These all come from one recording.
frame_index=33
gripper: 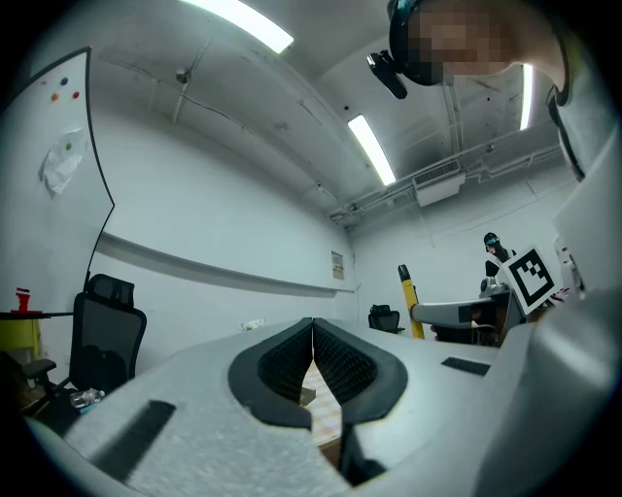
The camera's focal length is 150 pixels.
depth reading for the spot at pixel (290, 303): 1.92 m.
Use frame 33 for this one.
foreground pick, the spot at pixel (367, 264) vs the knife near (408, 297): The knife near (408, 297).
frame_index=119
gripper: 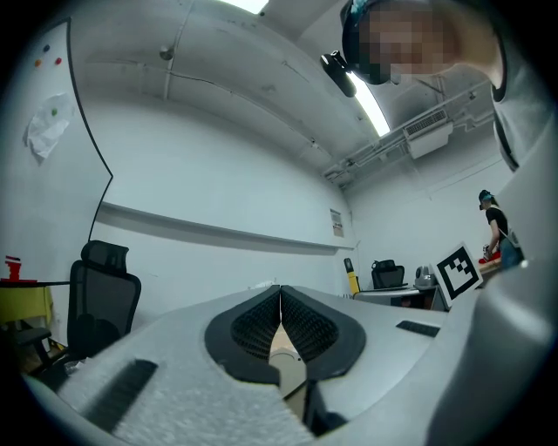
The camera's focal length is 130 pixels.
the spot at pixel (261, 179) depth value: 1.64 m.
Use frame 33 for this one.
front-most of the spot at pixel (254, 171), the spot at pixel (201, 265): The spot at pixel (201, 265).
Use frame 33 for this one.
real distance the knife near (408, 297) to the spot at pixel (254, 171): 2.36 m.
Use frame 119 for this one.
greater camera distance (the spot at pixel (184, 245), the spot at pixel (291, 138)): The spot at pixel (291, 138).
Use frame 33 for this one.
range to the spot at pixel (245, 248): 1.55 m.
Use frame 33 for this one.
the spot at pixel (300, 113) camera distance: 1.52 m.
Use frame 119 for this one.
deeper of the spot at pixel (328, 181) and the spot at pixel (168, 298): The spot at pixel (328, 181).
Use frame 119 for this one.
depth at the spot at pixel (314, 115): 1.74 m.
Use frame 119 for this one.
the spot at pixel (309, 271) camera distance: 1.84 m.
